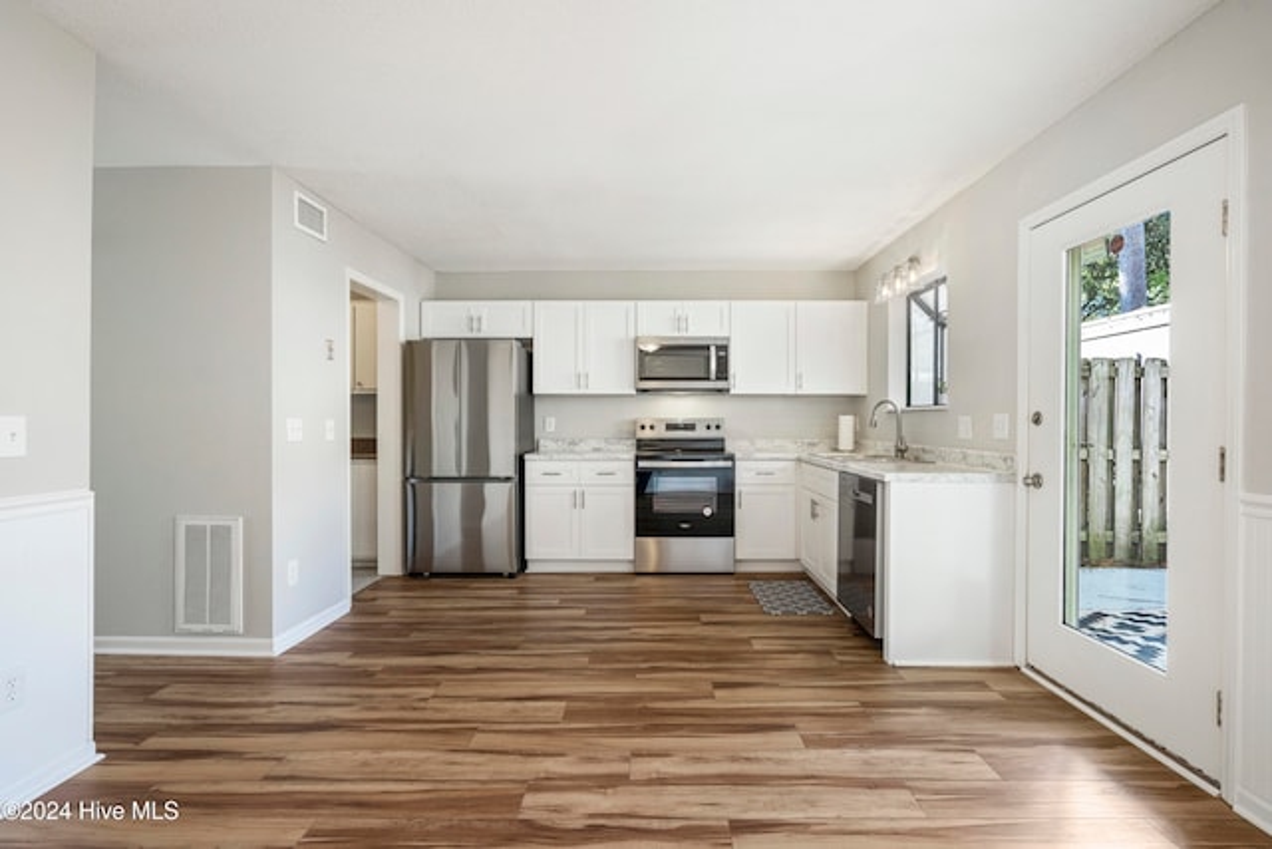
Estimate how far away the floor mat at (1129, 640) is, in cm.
237.1
